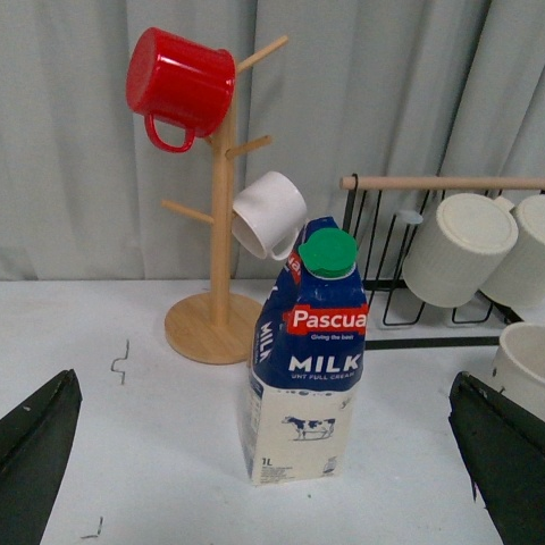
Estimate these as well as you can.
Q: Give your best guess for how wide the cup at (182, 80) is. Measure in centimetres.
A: 8.8
